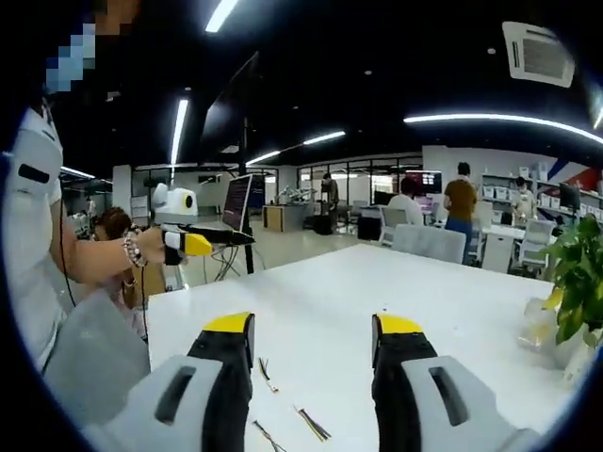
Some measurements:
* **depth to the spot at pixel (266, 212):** 5.58 meters.
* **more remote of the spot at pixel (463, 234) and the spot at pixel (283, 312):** The spot at pixel (463, 234).
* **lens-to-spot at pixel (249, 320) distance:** 0.10 meters.
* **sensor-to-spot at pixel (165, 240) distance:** 0.26 meters.
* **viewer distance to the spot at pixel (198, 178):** 5.22 meters.
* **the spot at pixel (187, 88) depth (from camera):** 1.85 meters.
